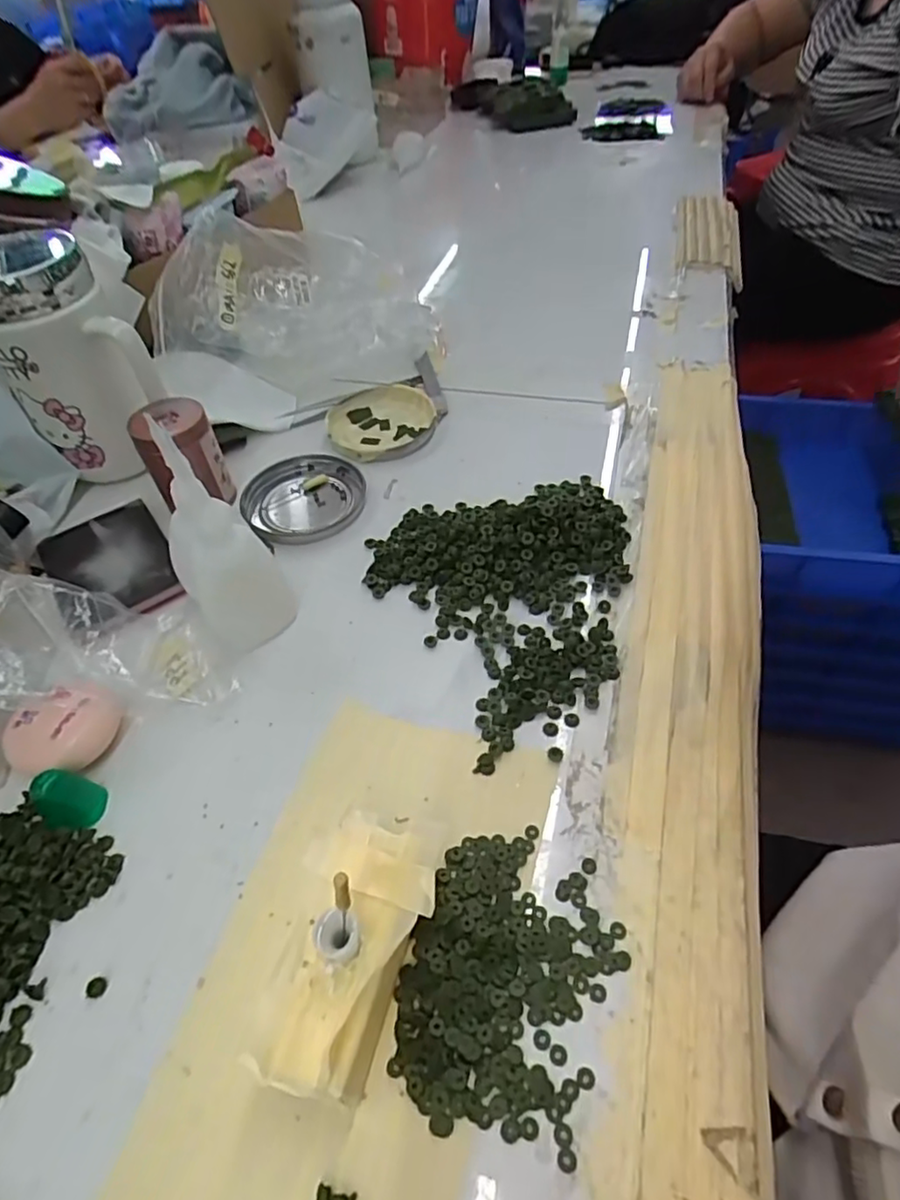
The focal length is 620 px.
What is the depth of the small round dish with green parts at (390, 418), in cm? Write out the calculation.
Edges: (328, 438), (436, 410)
Actual size ≈ 8.2 cm
Apparent size = sqrt((436 - 328)^2 + (438 - 410)^2) = 112 px
Depth = focal length * actual size / apparent size = 620 * 8.2 / 112 = 45.4 cm
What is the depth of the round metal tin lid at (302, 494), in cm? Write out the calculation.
Edges: (238, 500), (365, 500)
Actual size ≈ 8.3 cm
Apparent size = 365 - 238 = 127 px
Depth = focal length * actual size / apparent size = 620 * 8.3 / 127 = 40.5 cm
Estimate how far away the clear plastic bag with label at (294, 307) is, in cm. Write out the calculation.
Edges: (165, 271), (428, 352)
Actual size ≈ 21.8 cm
Apparent size = sqrt((428 - 165)^2 + (352 - 271)^2) = 275 px
Depth = focal length * actual size / apparent size = 620 * 21.8 / 275 = 49.1 cm
